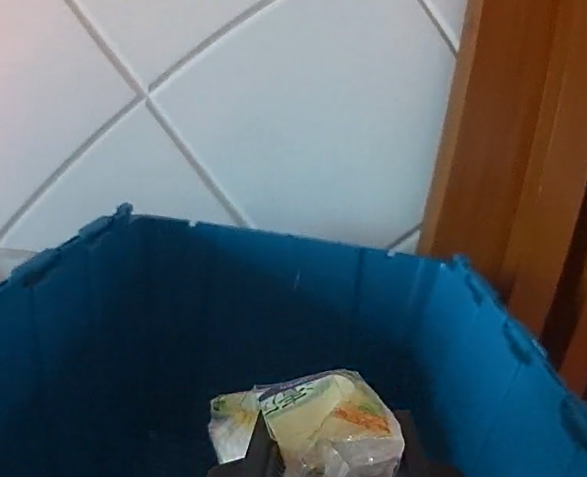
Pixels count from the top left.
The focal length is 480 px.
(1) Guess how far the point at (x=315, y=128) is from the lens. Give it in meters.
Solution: approx. 0.702 m
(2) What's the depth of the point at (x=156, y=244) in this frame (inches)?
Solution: approx. 21.8 in
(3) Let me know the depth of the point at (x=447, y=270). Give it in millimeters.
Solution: approx. 520 mm
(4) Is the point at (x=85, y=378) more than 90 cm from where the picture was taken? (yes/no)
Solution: no
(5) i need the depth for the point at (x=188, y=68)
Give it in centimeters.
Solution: approx. 66.4 cm
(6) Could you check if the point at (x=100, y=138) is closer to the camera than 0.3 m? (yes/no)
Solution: no
